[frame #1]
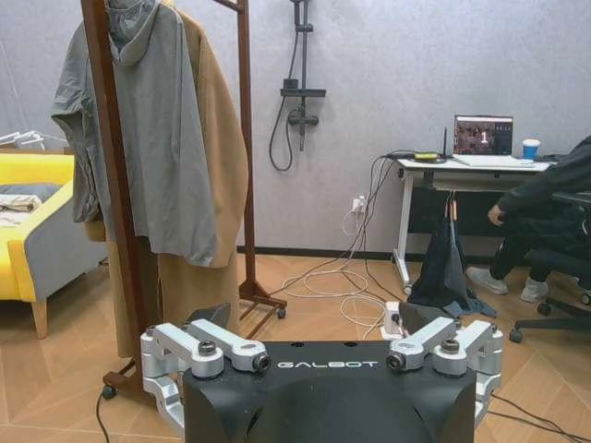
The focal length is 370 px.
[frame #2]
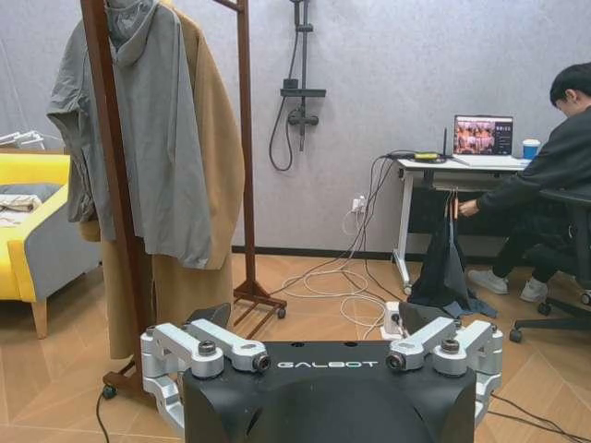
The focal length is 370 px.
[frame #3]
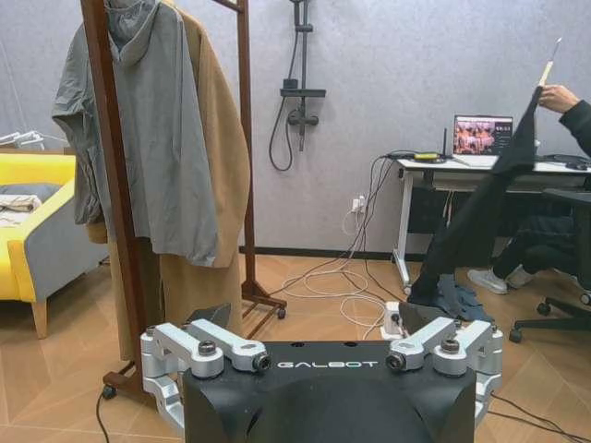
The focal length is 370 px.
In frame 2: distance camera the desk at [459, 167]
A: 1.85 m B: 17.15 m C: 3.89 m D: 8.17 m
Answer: A: 1.85 m
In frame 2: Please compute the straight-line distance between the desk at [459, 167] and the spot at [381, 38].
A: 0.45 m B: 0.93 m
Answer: B: 0.93 m
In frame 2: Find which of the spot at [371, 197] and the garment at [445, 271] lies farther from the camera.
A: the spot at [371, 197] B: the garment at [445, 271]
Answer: A: the spot at [371, 197]
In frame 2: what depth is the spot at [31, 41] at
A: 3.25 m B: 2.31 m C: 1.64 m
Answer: B: 2.31 m
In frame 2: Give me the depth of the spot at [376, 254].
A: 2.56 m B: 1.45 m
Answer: A: 2.56 m
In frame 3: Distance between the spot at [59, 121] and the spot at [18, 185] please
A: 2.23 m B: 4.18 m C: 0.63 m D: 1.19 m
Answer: D: 1.19 m
